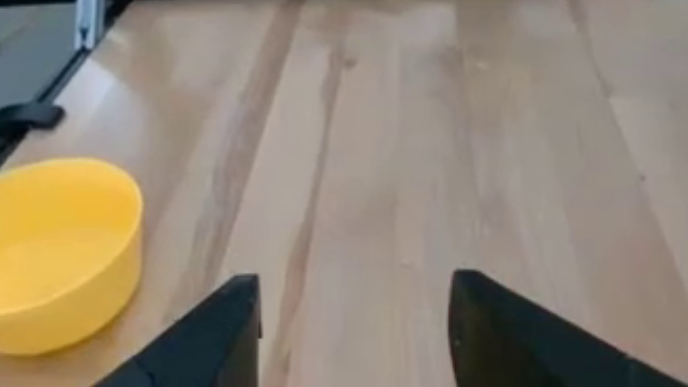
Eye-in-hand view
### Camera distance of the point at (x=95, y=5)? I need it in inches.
Approximately 24.2 inches

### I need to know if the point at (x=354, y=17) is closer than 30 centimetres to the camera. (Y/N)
N

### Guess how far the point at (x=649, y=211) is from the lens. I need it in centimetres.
Approximately 39.0 centimetres

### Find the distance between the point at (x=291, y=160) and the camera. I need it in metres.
Approximately 0.450 metres

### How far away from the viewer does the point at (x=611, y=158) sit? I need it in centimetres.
Approximately 42.8 centimetres

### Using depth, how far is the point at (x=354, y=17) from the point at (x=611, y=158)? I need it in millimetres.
Approximately 277 millimetres

